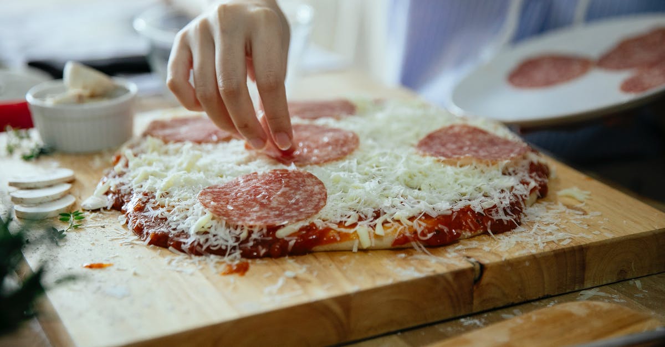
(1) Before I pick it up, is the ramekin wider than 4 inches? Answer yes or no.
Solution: No.
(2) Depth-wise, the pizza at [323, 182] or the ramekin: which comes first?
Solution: The pizza.
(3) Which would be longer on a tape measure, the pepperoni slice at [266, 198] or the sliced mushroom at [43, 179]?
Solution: The pepperoni slice.
